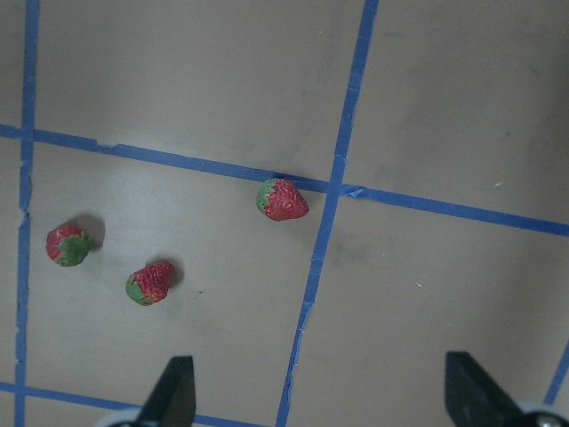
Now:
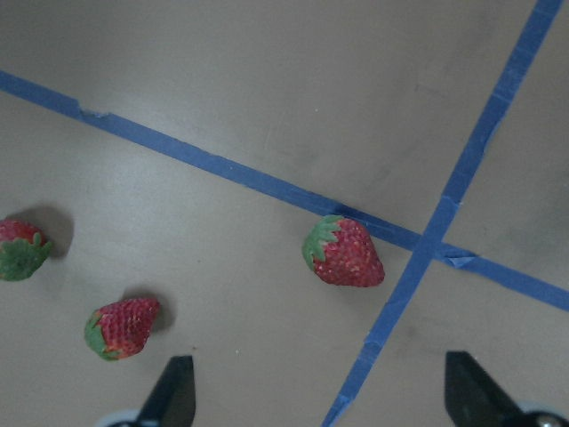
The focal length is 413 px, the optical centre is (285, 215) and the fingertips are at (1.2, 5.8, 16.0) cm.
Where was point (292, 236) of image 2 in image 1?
[249, 199]
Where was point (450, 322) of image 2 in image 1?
[361, 235]
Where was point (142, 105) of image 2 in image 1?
[138, 134]
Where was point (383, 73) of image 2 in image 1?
[282, 88]
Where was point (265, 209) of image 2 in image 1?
[229, 185]
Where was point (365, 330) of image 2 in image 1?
[310, 252]
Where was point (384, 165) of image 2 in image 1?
[296, 143]
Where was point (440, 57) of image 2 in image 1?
[313, 73]
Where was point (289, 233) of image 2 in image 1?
[247, 198]
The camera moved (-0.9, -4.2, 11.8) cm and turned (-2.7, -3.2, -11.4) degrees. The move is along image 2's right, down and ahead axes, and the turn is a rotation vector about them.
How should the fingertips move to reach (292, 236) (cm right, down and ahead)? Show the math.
Match in image 1: (249, 199)
Lens distortion: small
Corrected for the turn = (249, 199) rotated by (2.7, 3.2, 11.4) degrees = (278, 175)
Disparity in y = 175 - 236 = -61 px
Pixels from centre = 175 - 215 = -40 px
Depth = (focal length × move down - pixels from centre × move ahead) / disparity = (413 × (-4.2) - (-40) × 11.8) / (-61) = (-1734.6 - (-472)) / (-61) = -1262.6 / (-61) = 20.7 cm
Right of the camera = (x - centre x) × depth / focal length = (292 - 285) × 20.7 / 413 = 0.4 cm
Down from the camera = (y - centre y) × depth / focal length = (236 - 215) × 20.7 / 413 = 1.1 cm
Offset = (right, down, depth) - fingertips = (0.4, 1.1, 20.7) - (1.2, 5.8, 16.0) = (-0.8, -4.7, 4.7) cm
Between the fingers? no
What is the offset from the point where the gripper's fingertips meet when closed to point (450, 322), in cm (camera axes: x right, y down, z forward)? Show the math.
Match in image 1: (361, 235)
Lens distortion: small
Corrected for the turn = (361, 235) rotated by (2.7, 3.2, 11.4) degrees = (381, 233)
Disparity in y = 233 - 322 = -89 px
Pixels from centre = 233 - 215 = 18 px
Depth = (focal length × move down - pixels from centre × move ahead) / disparity = (413 × (-4.2) - 18 × 11.8) / (-89) = (-1734.6 - 212.4) / (-89) = -1947 / (-89) = 21.9 cm
Right of the camera = (x - centre x) × depth / focal length = (450 - 285) × 21.9 / 413 = 8.7 cm
Down from the camera = (y - centre y) × depth / focal length = (322 - 215) × 21.9 / 413 = 5.7 cm
Offset = (right, down, depth) - fingertips = (8.7, 5.7, 21.9) - (1.2, 5.8, 16.0) = (7.5, -0.1, 5.9) cm
Between the fingers? no
